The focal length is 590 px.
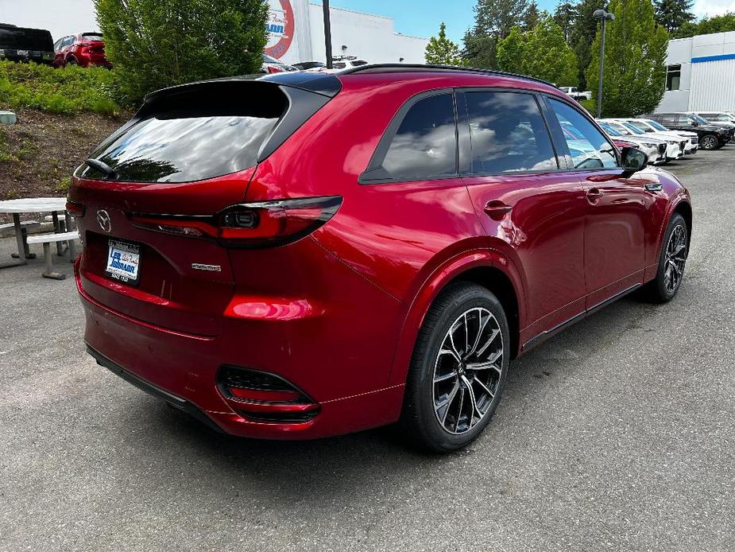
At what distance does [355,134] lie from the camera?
2.41 m

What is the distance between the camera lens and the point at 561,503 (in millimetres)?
2445

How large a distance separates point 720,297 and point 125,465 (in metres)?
4.98

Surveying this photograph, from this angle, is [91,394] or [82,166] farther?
[91,394]

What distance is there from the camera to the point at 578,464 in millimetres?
2727

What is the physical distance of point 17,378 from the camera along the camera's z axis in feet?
12.7

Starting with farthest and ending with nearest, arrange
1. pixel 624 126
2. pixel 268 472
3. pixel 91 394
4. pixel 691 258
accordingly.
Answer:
pixel 624 126, pixel 691 258, pixel 91 394, pixel 268 472

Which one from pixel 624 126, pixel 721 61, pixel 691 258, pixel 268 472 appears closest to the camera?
pixel 268 472

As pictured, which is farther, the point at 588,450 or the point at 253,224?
the point at 588,450

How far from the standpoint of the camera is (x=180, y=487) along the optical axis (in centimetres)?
263

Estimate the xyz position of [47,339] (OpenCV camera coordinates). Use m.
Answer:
(-2.51, 0.49, 4.61)

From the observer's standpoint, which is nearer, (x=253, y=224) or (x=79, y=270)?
(x=253, y=224)

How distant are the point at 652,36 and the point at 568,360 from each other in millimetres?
38134

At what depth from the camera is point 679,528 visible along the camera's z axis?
2268 millimetres

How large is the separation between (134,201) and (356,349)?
1086 mm

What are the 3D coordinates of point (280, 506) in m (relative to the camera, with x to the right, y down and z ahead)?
(-0.37, 0.97, 2.48)

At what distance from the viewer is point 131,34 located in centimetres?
1273

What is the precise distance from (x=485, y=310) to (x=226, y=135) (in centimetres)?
145

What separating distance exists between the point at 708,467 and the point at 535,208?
4.80 feet

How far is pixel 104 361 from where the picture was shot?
2848 millimetres

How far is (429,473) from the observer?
8.83ft

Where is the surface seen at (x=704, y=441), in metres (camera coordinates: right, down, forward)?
(1.65, 0.81, 2.88)

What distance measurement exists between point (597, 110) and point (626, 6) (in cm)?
1030
